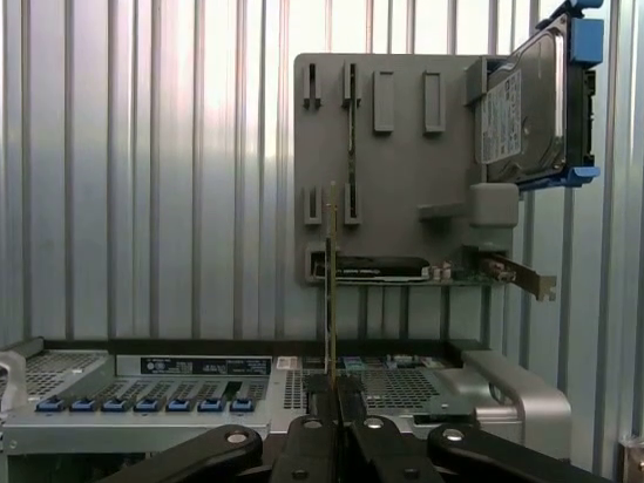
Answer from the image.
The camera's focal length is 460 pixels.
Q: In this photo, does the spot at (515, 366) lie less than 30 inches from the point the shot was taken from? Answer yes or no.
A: yes
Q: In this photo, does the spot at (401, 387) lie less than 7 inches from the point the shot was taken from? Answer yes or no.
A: no
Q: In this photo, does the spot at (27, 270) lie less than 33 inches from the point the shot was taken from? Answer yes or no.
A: yes
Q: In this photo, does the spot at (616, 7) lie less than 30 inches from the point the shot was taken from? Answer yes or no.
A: yes
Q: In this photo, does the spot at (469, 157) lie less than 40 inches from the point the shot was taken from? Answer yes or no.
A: yes
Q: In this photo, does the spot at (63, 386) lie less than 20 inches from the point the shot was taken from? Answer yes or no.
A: yes
